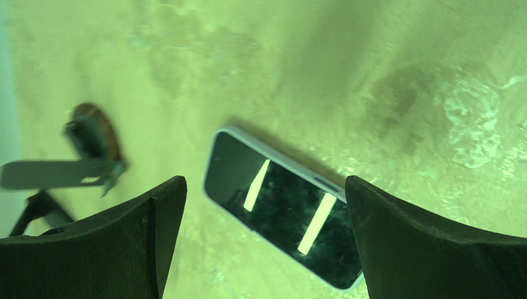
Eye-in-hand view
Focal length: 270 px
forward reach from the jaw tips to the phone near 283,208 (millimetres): 14
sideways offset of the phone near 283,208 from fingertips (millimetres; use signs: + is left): -13
